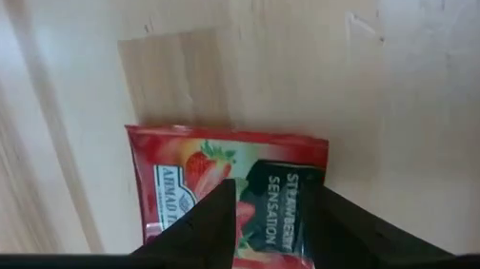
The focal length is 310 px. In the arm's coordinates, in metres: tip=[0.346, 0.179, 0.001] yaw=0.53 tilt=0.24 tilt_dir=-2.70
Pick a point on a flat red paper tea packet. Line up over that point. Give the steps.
Flat red paper tea packet: at (201, 171)
Going straight down, the gripper lands at: (267, 190)
Error right in the image ≈ -0.023 m
Error up in the image ≈ 0.006 m
Image right, in the arm's axes = (cos(yaw), sin(yaw)) = (cos(0.53), sin(0.53)) = (0.863, 0.506)
Image up, in the arm's axes = (-sin(yaw), cos(yaw)) = (-0.506, 0.863)
Move = error right × image right + error up × image up = -0.023 × (0.863, 0.506) + 0.006 × (-0.506, 0.863) = (-0.023, -0.006) m
Goal = tip + move = (0.346, 0.179) + (-0.023, -0.006) = (0.323, 0.173) m
Distance to move = √((-0.023)² + (-0.006)²) = 0.024 m
Lined up already (within 0.02 m)? 0.024 ≥ 0.02, so no
